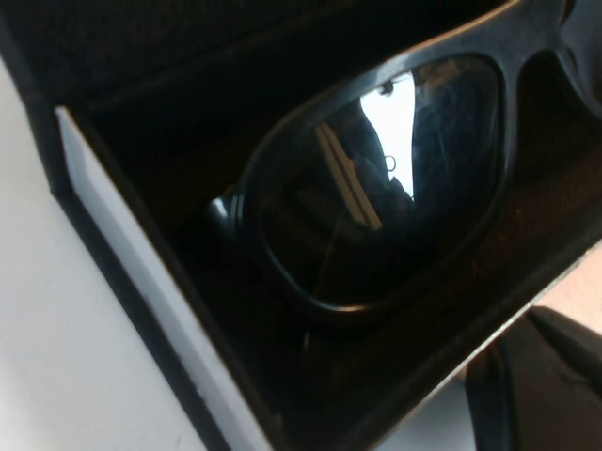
Which is further off, the spot at pixel (36, 427) or the spot at pixel (547, 409)?
spot at pixel (36, 427)
Which is the more faraway one, the spot at pixel (56, 325) or the spot at pixel (532, 396)?
spot at pixel (56, 325)
does the spot at pixel (145, 409) exceed 11 in in distance from the camera
Yes or no?
No.
Judge whether the spot at pixel (151, 408) lies more than 2 in away from the camera. Yes or no?
Yes.
